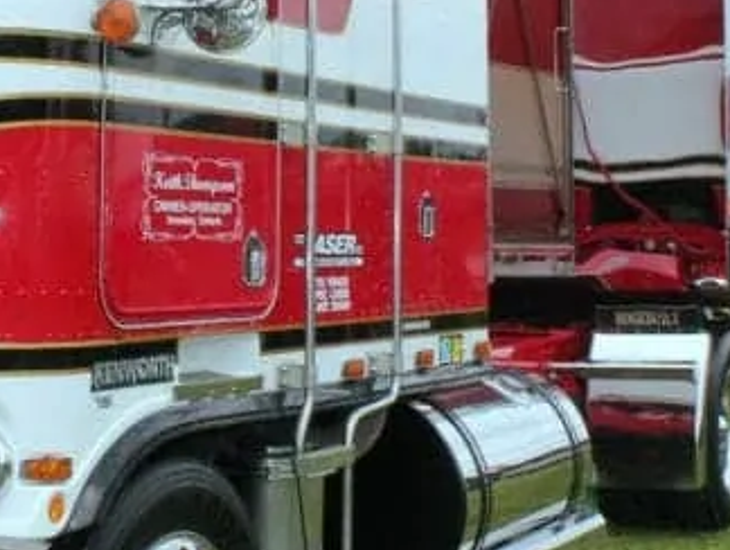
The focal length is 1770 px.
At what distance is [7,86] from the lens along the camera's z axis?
165 inches

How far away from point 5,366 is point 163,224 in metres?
0.69

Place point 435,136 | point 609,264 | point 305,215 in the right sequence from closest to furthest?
point 305,215 < point 435,136 < point 609,264

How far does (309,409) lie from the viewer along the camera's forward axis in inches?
213

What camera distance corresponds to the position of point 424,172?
633cm

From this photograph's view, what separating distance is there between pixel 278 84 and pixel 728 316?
525 cm

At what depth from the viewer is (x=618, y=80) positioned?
383 inches

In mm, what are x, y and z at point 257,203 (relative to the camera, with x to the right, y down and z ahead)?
(-312, -207, 5160)

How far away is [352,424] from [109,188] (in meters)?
1.59

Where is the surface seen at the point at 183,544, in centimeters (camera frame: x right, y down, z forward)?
(-49, 72, 478)

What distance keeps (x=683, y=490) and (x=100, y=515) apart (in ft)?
17.6

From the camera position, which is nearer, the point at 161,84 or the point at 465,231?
the point at 161,84

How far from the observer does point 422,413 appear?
6.36 m

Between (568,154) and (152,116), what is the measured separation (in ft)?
17.7

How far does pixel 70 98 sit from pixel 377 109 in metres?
1.86

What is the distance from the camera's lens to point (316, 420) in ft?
18.9

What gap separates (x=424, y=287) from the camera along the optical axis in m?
6.39

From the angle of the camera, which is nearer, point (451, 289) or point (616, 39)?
point (451, 289)

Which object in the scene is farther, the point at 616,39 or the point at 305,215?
the point at 616,39

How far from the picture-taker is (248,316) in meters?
5.13

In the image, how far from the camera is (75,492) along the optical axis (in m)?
4.28

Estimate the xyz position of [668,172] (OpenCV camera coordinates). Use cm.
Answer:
(163, -56, 973)

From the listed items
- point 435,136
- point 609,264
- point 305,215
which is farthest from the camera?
point 609,264
